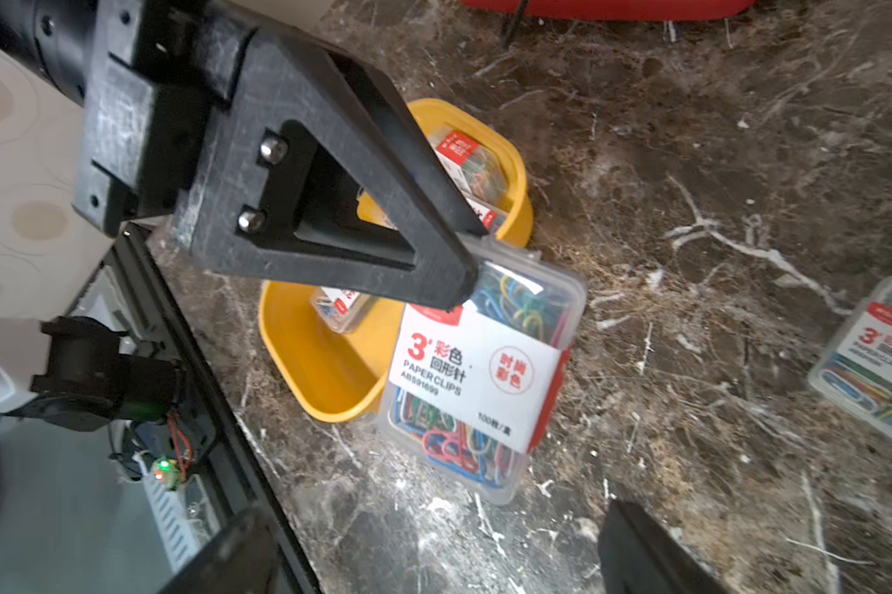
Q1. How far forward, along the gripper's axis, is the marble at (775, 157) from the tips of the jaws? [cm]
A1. 24.2 centimeters

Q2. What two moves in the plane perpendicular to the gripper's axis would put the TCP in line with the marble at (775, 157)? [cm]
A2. right 22.7 centimeters / up 2.2 centimeters

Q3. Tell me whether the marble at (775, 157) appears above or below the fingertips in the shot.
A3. above

